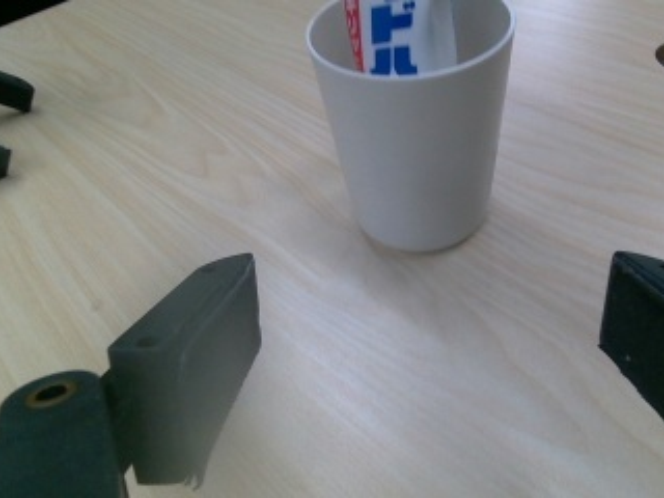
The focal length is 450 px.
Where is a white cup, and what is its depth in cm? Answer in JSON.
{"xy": [416, 123], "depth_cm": 15.4}
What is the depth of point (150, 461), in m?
0.068
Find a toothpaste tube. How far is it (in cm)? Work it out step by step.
Location: (403, 38)
Edges: (351, 38), (453, 38)
Apparent size = 453 - 351 = 102 px
Physical size ≈ 3.5 cm
Depth = focal length · physical size / apparent size = 450 · 3.5 / 102 = 15.4 cm
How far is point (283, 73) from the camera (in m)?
0.337
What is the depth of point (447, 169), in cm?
17.3
